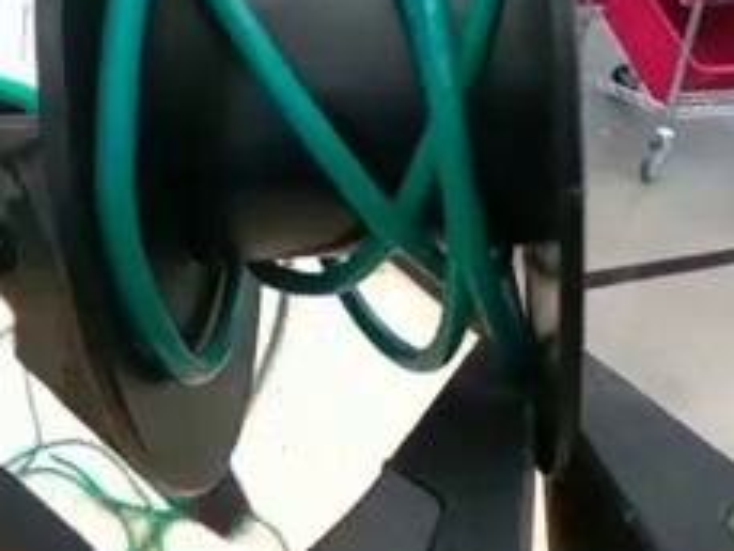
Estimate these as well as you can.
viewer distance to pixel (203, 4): 4.3 inches.
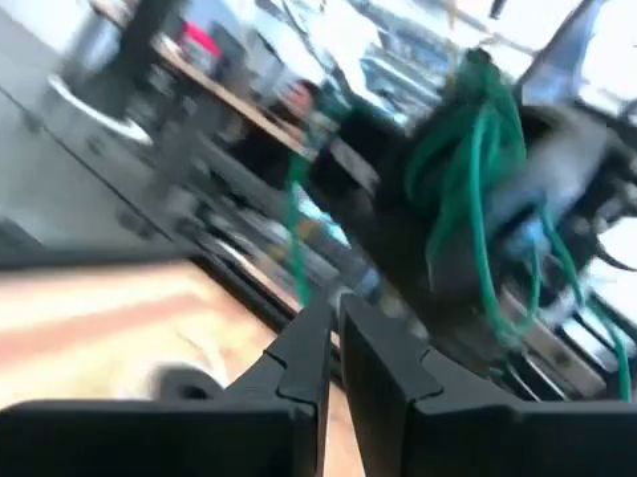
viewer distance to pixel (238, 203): 100.0 inches.
